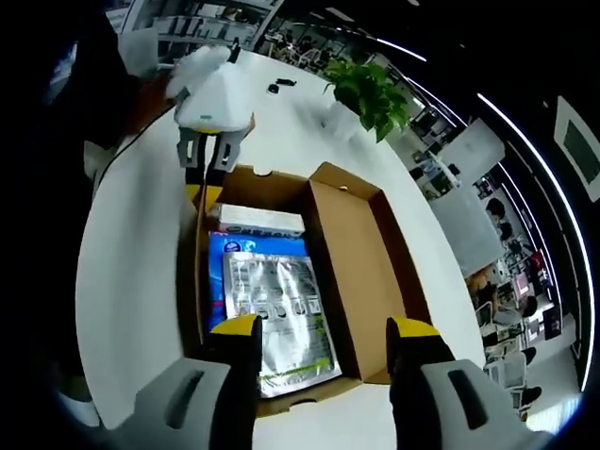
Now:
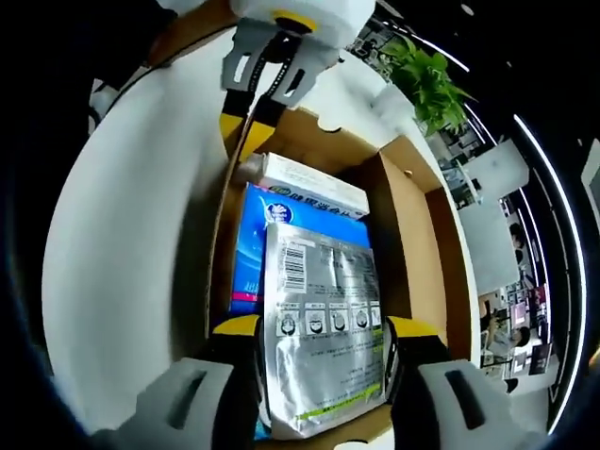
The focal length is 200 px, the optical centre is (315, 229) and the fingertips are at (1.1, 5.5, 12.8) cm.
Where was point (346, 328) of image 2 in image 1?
[287, 315]
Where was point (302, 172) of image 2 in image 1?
[246, 213]
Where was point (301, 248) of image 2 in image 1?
[246, 265]
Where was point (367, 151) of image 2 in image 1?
[299, 181]
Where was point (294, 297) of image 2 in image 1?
[245, 297]
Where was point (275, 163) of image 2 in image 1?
[226, 212]
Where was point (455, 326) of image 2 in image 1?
[412, 311]
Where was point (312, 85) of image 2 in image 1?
[238, 152]
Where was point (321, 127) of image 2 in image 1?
[257, 174]
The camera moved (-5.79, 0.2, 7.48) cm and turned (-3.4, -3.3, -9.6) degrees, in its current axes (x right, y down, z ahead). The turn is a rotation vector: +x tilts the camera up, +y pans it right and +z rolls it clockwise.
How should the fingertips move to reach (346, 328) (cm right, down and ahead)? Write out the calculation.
Same point in image 1: (287, 315)
Lens distortion: too large to triangulate
Estimated depth ≈ 14.1 cm
Right of the camera ≈ 2.4 cm
Down from the camera ≈ 7.7 cm
Offset = (right, down, depth) − fingertips = (2.4, 7.7, 14.1) − (1.1, 5.5, 12.8) = (1.3, 2.2, 1.3) cm
Between the fingers? no
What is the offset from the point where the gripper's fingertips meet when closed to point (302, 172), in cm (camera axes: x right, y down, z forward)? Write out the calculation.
Same point in image 1: (246, 213)
Lens distortion: too large to triangulate
Estimated depth ≈ 18.1 cm
Right of the camera ≈ -1.2 cm
Down from the camera ≈ -5.4 cm
Offset = (right, down, depth) − fingertips = (-1.2, -5.4, 18.1) − (1.1, 5.5, 12.8) = (-2.3, -10.9, 5.3) cm
Between the fingers? no
